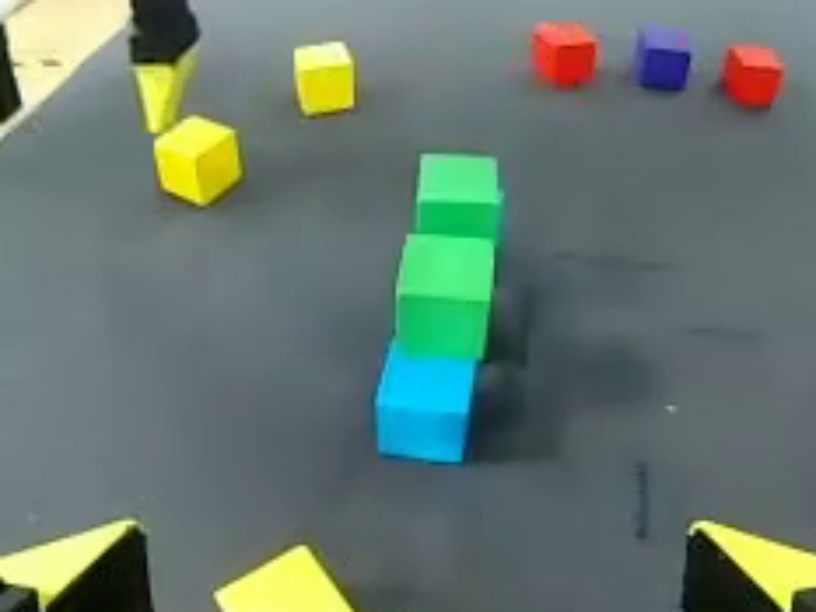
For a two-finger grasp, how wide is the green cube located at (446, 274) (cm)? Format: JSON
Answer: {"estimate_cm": 3.0}
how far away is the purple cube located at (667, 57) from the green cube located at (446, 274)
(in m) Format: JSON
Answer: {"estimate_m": 0.285}
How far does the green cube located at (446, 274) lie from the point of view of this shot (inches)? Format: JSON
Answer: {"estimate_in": 9.4}
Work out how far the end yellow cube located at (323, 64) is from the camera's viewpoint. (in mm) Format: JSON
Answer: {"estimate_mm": 407}
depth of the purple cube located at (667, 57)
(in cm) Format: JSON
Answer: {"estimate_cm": 44.3}
